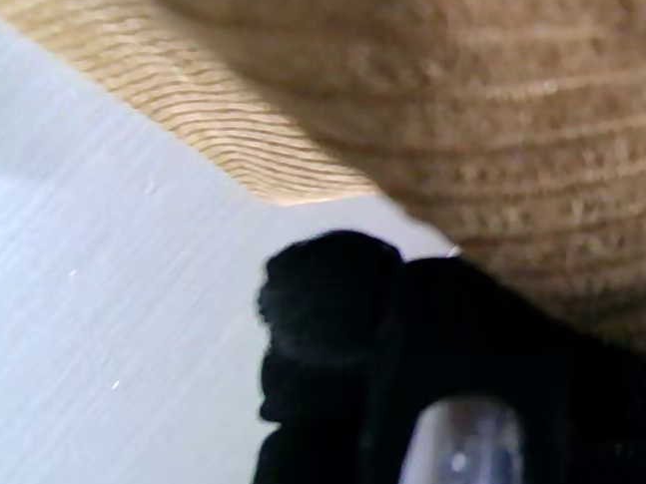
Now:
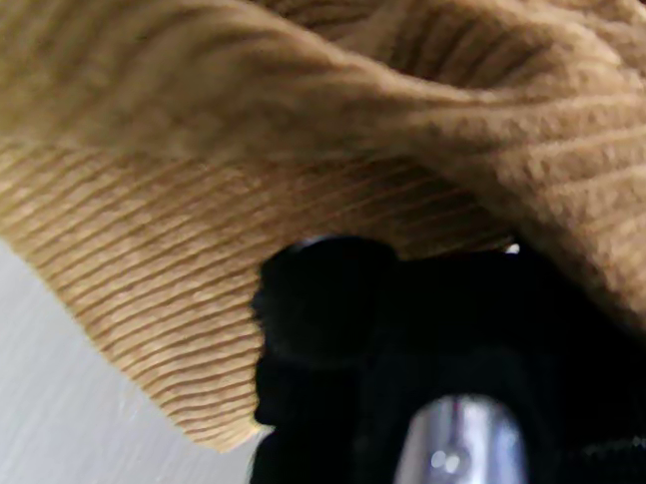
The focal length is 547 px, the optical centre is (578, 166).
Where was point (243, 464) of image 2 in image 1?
[252, 280]
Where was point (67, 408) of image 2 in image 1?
[98, 176]
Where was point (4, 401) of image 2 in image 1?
[36, 150]
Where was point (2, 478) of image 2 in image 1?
[21, 226]
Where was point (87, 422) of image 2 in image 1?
[115, 196]
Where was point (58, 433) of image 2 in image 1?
[84, 198]
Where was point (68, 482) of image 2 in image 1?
[85, 249]
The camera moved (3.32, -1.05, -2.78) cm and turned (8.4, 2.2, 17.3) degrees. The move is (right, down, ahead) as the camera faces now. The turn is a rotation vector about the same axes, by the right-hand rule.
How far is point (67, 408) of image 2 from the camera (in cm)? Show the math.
Same point in image 1: (98, 176)
Lens distortion: too large to triangulate
Depth by eye: about 23.9 cm
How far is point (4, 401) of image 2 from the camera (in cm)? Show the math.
Same point in image 1: (36, 150)
Lens distortion: too large to triangulate
Depth by eye: about 21.7 cm
